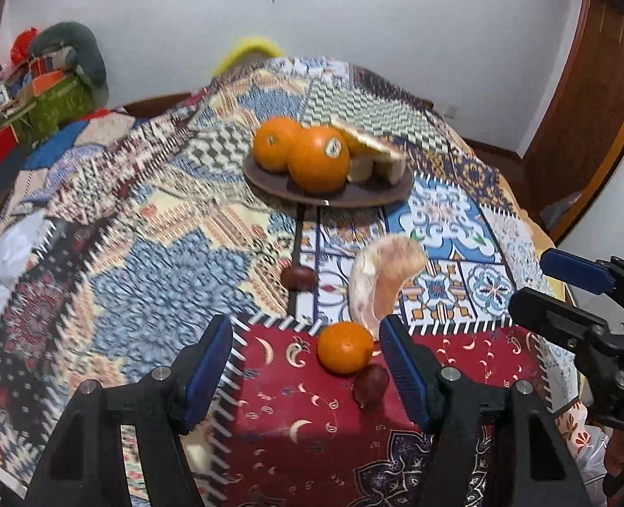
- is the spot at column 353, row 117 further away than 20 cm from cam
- Yes
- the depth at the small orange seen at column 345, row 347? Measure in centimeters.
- 14.7 cm
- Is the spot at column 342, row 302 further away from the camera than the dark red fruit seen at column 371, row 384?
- Yes
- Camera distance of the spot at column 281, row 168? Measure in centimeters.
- 28.3 cm
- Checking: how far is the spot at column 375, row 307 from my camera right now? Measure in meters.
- 0.180 m
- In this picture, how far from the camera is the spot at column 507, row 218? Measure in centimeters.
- 30.5 cm
